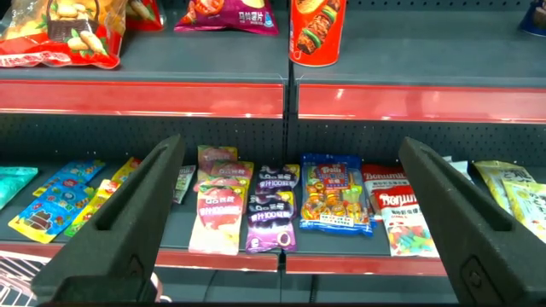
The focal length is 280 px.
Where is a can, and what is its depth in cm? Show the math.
Pixel: (317, 15)
Endpoints: (290, 32), (341, 33)
Size in the image = √((341 - 290)² + (33 - 32)²) = 51 px
True size ≈ 6.1 cm
Depth = focal length × true size / size in the image = 280 × 6.1 / 51 = 33.5 cm
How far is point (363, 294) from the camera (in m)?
0.931
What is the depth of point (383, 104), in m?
0.315
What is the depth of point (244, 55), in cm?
37.4
